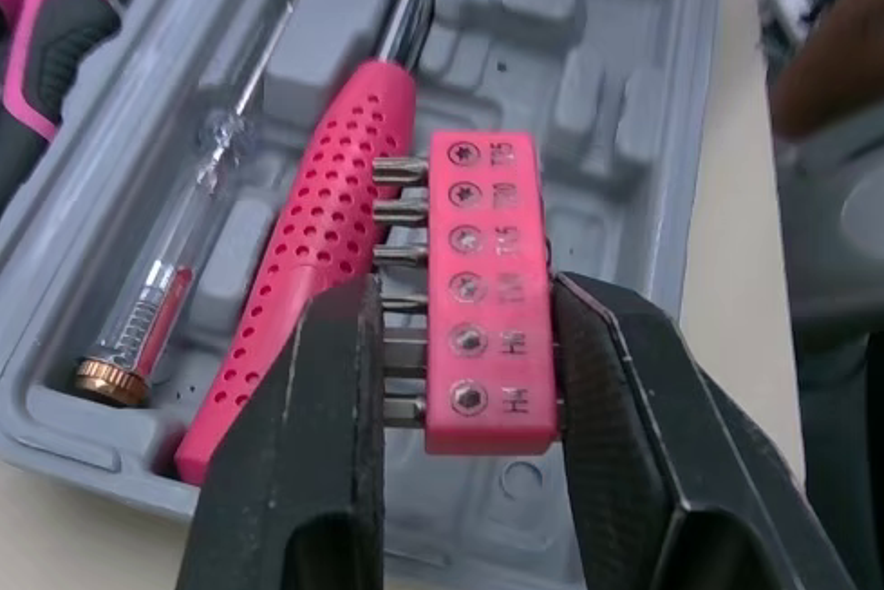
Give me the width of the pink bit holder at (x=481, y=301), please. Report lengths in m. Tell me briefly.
roughly 0.016 metres
